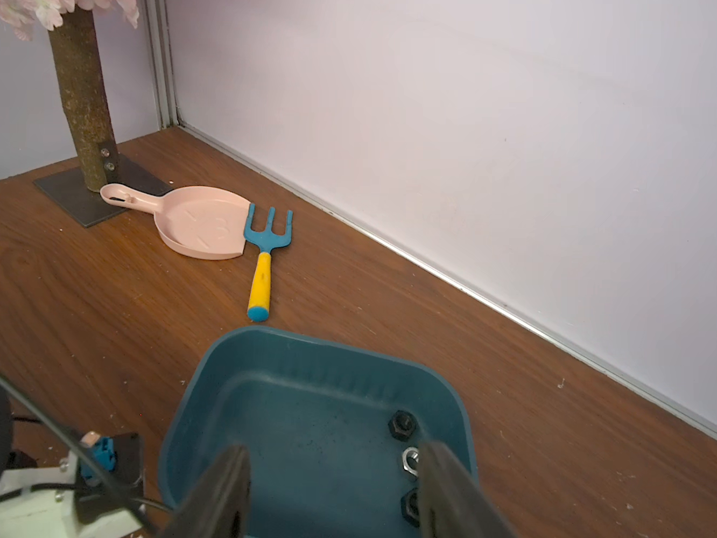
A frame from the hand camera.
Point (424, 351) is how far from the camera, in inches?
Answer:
around 19.1 inches
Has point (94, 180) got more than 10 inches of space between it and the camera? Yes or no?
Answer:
yes
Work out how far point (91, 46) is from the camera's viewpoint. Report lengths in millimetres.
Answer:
around 426 millimetres
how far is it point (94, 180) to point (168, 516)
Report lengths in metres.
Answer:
around 0.459 metres
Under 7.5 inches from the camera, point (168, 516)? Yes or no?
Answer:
no
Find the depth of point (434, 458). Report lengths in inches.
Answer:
around 3.5 inches
